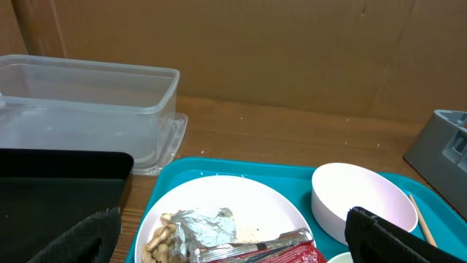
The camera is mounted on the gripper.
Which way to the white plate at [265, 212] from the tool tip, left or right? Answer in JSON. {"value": "right"}
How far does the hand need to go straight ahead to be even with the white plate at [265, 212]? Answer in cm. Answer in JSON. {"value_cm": 15.7}
